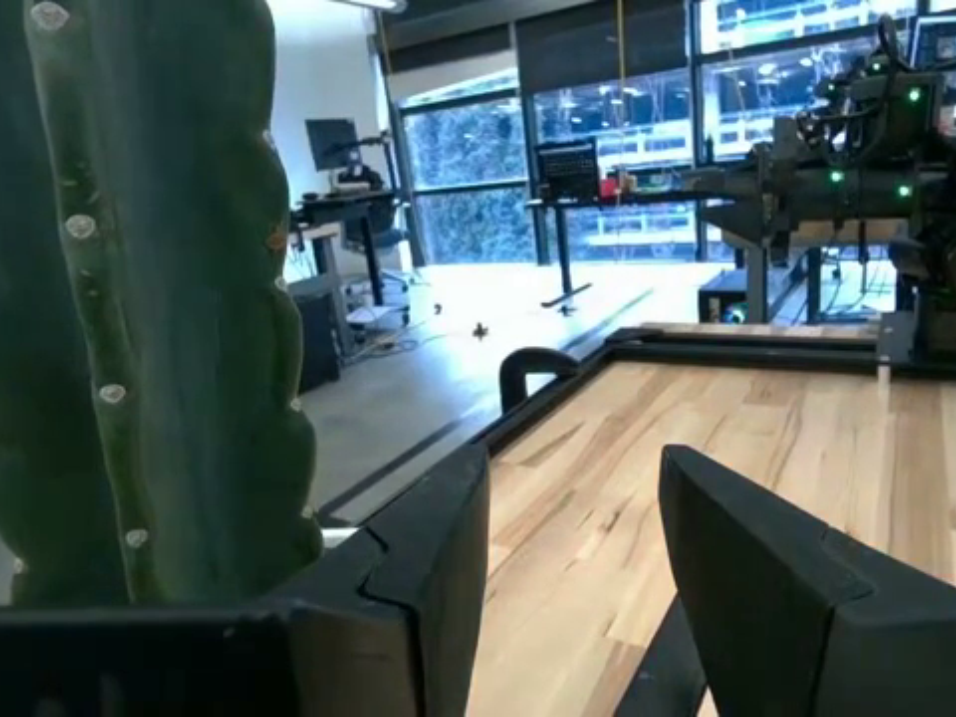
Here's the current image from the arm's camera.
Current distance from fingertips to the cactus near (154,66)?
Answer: Estimated at 0.104 m.
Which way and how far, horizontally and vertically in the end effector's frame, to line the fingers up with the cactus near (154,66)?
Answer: It's 0.075 m left and 0.066 m up.
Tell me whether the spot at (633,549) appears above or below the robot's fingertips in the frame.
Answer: In the frame, the spot at (633,549) is below the robot's fingertips.
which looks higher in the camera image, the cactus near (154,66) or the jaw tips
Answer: In the camera image, the cactus near (154,66) appears higher than the jaw tips.
